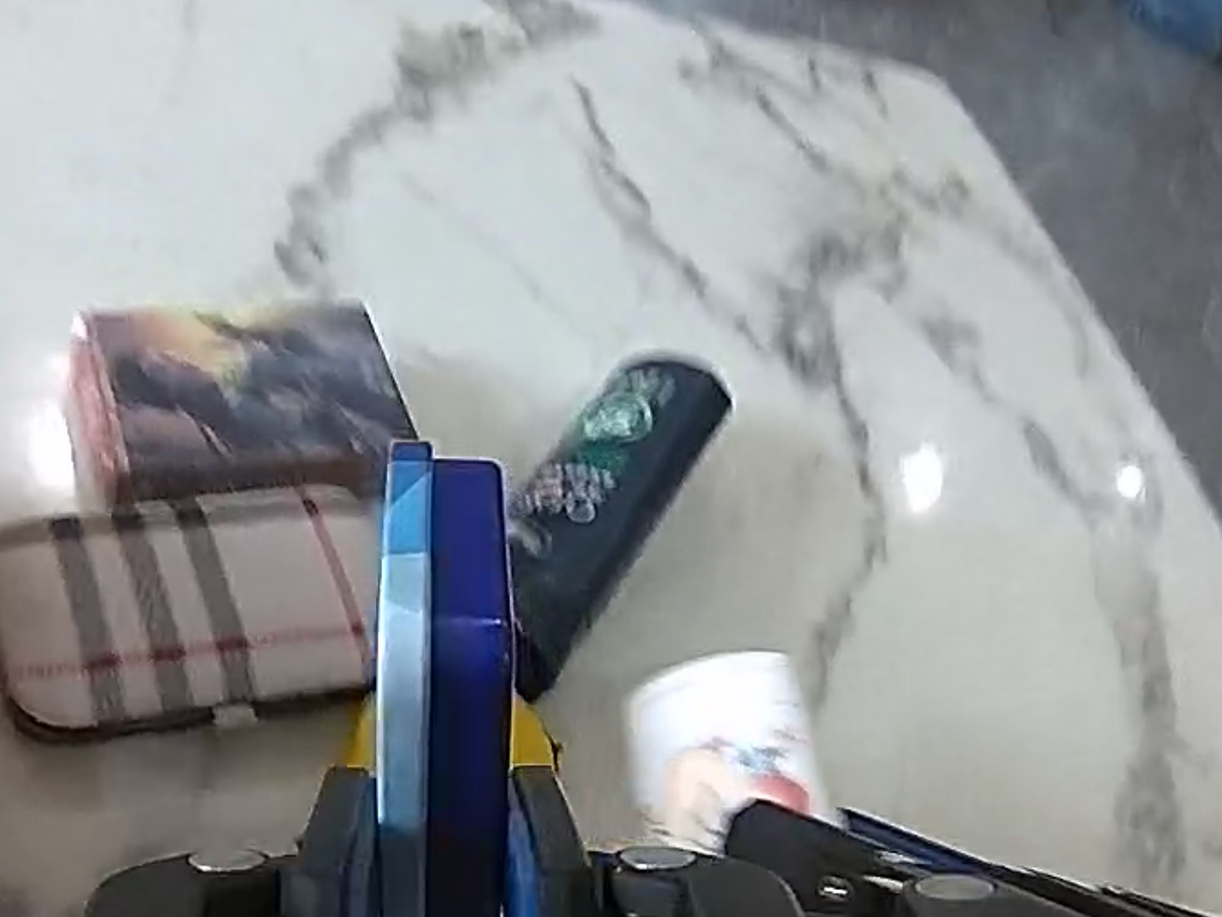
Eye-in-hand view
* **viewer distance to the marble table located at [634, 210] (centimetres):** 52.7
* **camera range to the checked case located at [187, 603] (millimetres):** 324
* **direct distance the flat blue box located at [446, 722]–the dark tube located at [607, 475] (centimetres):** 26.4
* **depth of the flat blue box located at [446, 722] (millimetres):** 126
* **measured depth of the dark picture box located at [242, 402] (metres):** 0.367
